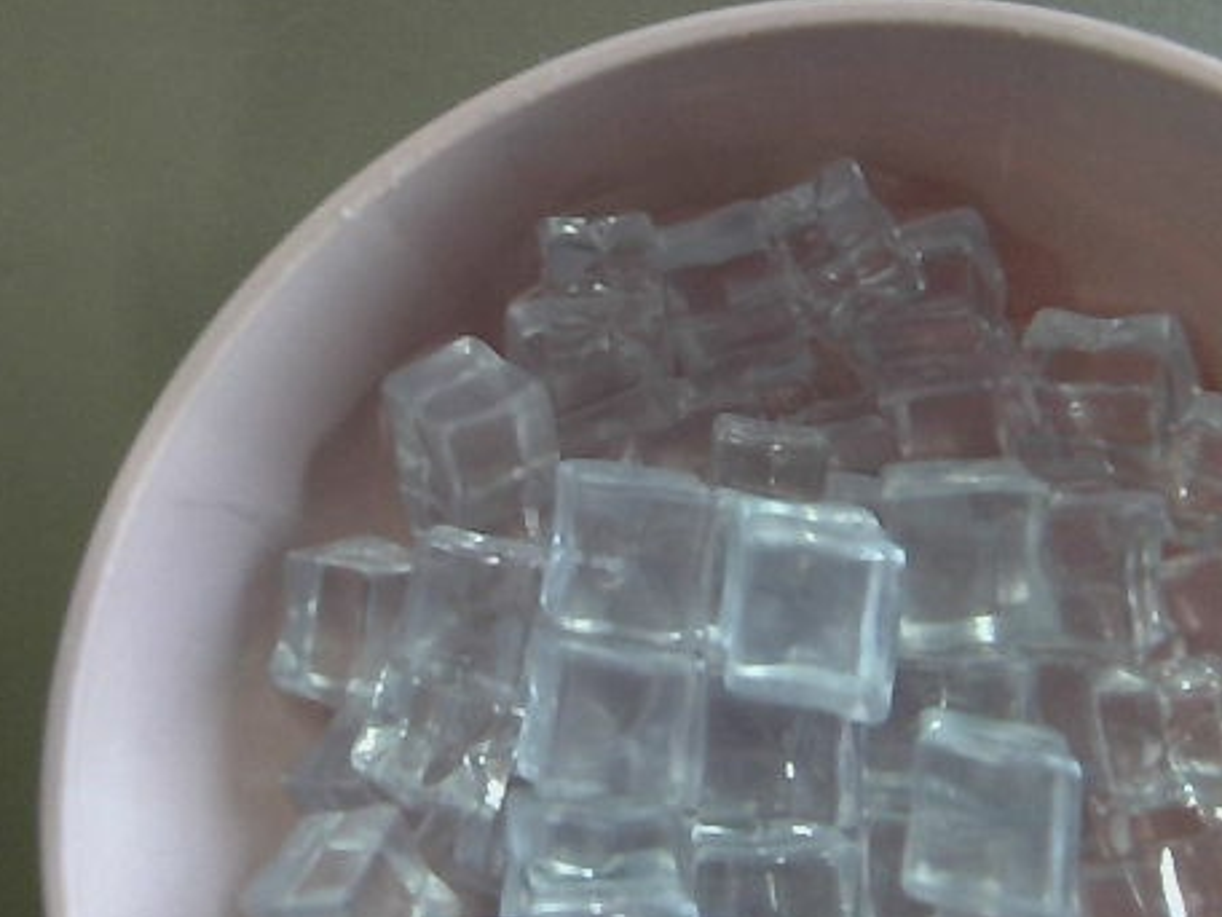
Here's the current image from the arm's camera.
Is the ice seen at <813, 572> skinnier than 5 cm? Yes or no? -> Yes.
With the pink bowl seen at <1148, 178> as the goal, is the required motion of the ice to the left or to the right in the image? -> Right.
Compared to the ice, is the pink bowl seen at <1148, 178> down or up on screen? -> Up.
